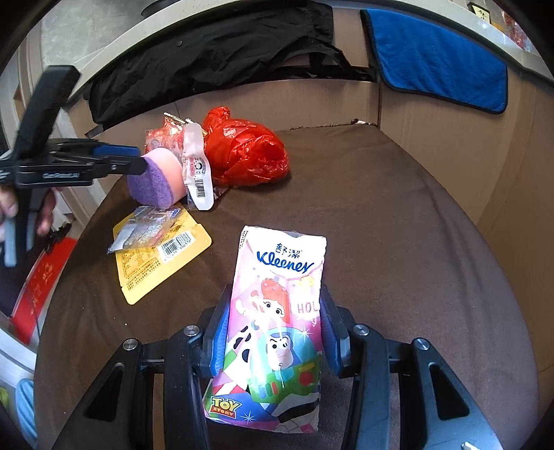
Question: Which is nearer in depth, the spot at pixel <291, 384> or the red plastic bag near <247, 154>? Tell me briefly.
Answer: The spot at pixel <291, 384> sits closer.

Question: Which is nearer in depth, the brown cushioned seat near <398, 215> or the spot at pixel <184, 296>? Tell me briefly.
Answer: The spot at pixel <184, 296> sits closer.

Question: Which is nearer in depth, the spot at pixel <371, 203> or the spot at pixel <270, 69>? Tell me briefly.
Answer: The spot at pixel <371, 203> sits closer.

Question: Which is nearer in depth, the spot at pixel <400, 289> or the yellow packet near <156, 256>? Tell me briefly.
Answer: The spot at pixel <400, 289> sits closer.

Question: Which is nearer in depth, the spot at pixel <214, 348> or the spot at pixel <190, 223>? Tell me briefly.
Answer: The spot at pixel <214, 348> sits closer.

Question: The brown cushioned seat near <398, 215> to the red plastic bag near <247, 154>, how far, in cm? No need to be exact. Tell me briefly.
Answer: About 15 cm, straight-line.

